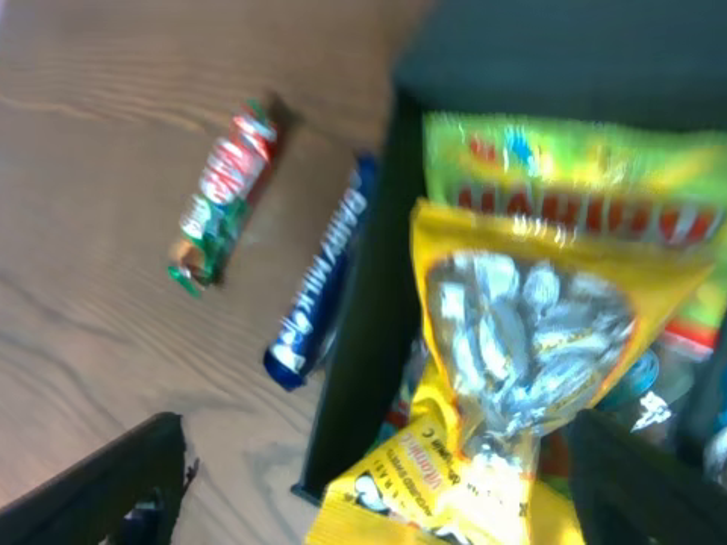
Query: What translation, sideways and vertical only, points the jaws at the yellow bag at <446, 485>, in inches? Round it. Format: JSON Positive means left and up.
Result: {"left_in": -1, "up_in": -3}
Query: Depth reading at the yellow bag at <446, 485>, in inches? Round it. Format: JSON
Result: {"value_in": 7}
